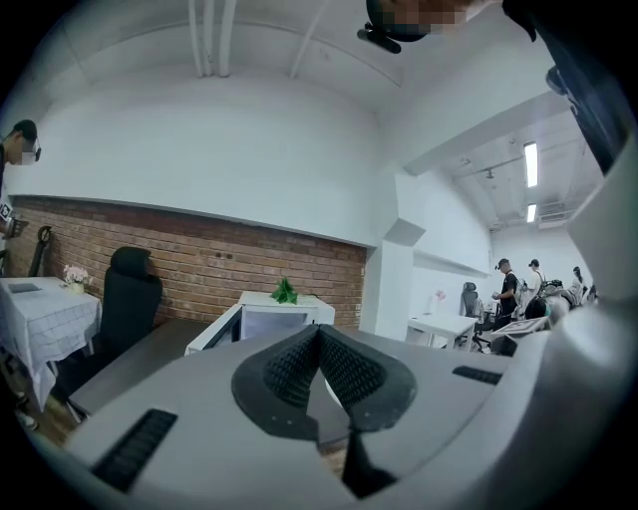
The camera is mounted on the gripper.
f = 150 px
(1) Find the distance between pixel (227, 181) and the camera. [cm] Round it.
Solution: 77
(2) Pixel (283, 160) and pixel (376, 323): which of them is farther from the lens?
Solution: pixel (376, 323)
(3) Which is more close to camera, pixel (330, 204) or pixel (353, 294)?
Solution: pixel (330, 204)
